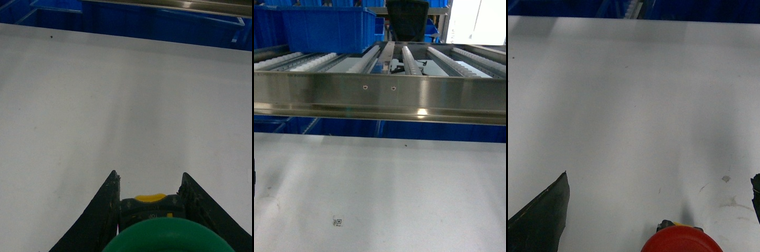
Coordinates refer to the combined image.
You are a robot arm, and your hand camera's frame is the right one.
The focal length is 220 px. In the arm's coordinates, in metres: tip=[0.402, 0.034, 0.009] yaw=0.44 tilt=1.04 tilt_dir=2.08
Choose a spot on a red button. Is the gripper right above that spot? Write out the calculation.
Red button: pixel (682, 247)
Going straight down, the gripper lands at: (662, 213)
Offset right in the picture: about 0.008 m
Offset up in the picture: about -0.025 m
Picture right, in the arm's axes = (cos(yaw), sin(yaw)) = (cos(0.44), sin(0.44)) = (0.905, 0.426)
Picture up, in the arm's axes = (-sin(yaw), cos(yaw)) = (-0.426, 0.905)
Move = offset right * picture right + offset up * picture up = 0.008 * (0.905, 0.426) + (-0.025) * (-0.426, 0.905) = (0.018, -0.019) m
New position = tip + move = (0.402, 0.034) + (0.018, -0.019) = (0.420, 0.015) m
Length of the move = sqrt(0.018^2 + (-0.019)^2) = 0.026 m
Lined up (within 0.02 m)? 0.026 >= 0.02, so no
